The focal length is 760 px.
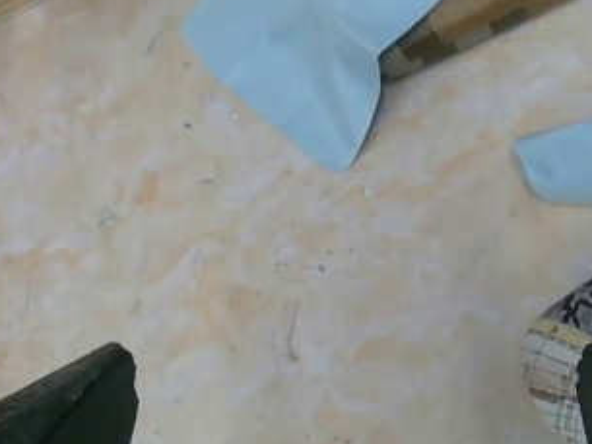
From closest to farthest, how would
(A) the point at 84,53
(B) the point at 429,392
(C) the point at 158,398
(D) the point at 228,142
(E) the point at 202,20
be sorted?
1. (B) the point at 429,392
2. (C) the point at 158,398
3. (D) the point at 228,142
4. (E) the point at 202,20
5. (A) the point at 84,53

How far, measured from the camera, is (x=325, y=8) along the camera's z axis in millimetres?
340

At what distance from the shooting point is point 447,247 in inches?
12.40

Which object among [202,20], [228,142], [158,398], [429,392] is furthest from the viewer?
[202,20]

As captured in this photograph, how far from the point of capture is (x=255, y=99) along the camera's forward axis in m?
0.378

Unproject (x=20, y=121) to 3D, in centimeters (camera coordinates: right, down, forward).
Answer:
(-15.1, -5.6, 44.2)

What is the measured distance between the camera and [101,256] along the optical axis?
15.37 inches

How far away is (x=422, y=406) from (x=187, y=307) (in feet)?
0.401

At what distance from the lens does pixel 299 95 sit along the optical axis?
0.363 metres

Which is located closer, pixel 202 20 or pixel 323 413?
pixel 323 413

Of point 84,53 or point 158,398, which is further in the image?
point 84,53

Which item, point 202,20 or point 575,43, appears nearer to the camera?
point 575,43

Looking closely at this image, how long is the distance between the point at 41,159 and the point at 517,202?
0.257 m

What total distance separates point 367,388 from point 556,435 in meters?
0.078

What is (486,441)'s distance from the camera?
0.934 feet

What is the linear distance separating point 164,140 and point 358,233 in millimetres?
121

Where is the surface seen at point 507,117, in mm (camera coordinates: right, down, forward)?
(91, -45, 321)

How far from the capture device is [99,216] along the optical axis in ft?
1.308

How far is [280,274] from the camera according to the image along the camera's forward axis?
34.5 cm

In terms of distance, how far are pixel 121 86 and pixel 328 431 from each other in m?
0.218

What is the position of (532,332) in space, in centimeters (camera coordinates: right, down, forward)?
(8.5, 4.0, 26.4)

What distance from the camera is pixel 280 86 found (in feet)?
1.215

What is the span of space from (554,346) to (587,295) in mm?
21
